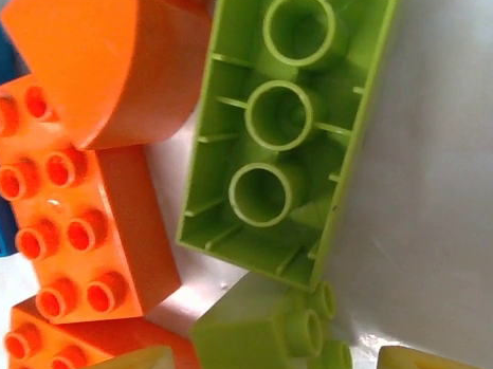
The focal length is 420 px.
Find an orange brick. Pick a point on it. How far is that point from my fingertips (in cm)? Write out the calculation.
Where the fingertips would meet: at (275, 366), depth ≈ 9.3 cm
Orange brick: at (93, 237), depth ≈ 9.8 cm
Forward = object depth - fingertip depth = 9.8 - 9.3 = 0.5 cm
Right of the fingertips ≈ -4.3 cm
Down from the fingertips ≈ -2.9 cm
Total distance = sqrt(forward^2 + right^2 + down^2) = sqrt(0.5^2 + (-4.3)^2 + (-2.9)^2) = 5.2 cm
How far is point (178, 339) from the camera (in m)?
0.122
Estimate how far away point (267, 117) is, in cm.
8.5
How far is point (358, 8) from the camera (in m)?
0.081
